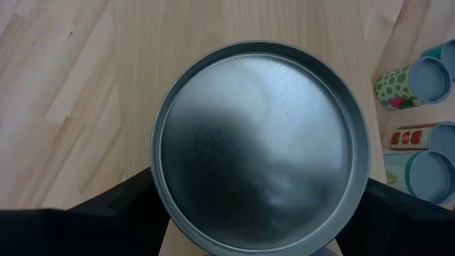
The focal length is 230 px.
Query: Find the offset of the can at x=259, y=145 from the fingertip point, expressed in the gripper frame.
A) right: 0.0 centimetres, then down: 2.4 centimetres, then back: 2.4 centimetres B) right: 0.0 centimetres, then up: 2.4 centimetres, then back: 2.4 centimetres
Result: B
